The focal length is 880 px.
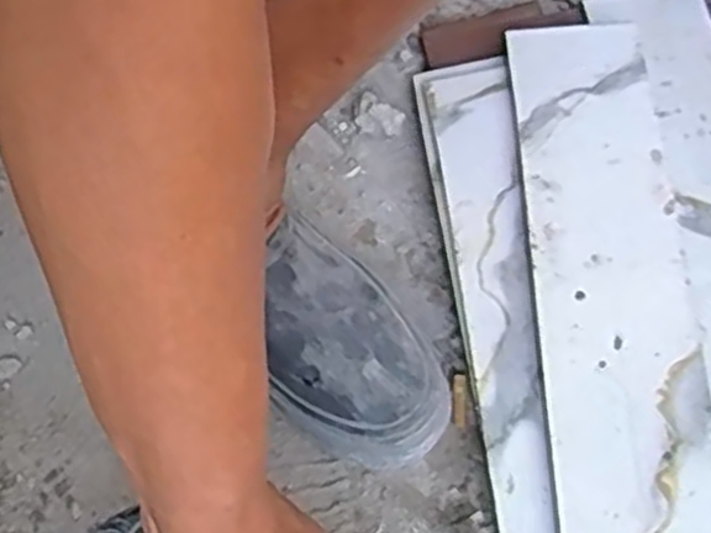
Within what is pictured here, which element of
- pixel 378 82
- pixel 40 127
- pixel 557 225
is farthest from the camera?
pixel 378 82

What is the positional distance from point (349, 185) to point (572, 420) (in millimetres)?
238

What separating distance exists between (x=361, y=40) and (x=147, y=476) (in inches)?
8.04

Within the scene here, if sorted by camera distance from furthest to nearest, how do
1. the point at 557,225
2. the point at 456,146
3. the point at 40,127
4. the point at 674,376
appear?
the point at 456,146 > the point at 557,225 > the point at 674,376 > the point at 40,127

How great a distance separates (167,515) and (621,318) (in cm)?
32.2

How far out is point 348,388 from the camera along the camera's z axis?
0.510 m

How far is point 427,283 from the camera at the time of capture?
2.000 ft

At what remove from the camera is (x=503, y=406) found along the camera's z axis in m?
0.526

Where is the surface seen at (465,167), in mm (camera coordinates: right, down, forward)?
(75, -68, 607)

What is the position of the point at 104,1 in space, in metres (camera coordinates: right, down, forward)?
(-0.068, -0.071, 0.237)

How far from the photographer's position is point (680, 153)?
24.22 inches

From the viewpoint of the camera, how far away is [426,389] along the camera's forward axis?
512 millimetres

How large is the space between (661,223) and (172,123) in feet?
1.304

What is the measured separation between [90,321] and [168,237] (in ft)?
0.150

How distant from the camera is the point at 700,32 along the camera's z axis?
0.674m

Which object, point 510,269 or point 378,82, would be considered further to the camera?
point 378,82

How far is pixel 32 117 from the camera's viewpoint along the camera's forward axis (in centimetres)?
25.5

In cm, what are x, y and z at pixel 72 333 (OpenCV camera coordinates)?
(-9.6, 2.3, 29.3)

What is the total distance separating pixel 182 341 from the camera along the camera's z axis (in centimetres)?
27.6

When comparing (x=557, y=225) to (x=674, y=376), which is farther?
(x=557, y=225)

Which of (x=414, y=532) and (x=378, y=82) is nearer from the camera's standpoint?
(x=414, y=532)

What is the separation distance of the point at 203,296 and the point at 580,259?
33.3cm

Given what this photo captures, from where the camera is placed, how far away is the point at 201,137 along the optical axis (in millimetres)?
255
